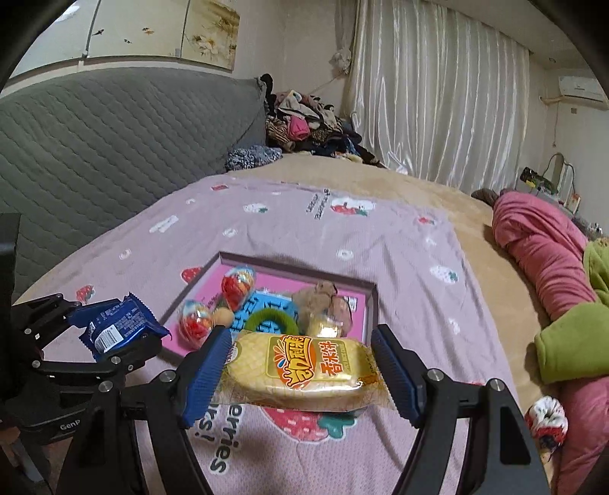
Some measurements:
The camera sees point [183, 342] at a depth of 30 centimeters.
The camera sees point [441, 155] at a depth of 197 centimeters.
The camera sees point [443, 202] at a depth of 95 centimeters.
The camera sees point [206, 296] at a depth of 38 centimeters.
The camera sees point [386, 96] at a depth of 176 centimeters.
The camera sees point [261, 142] at a depth of 148 centimeters.
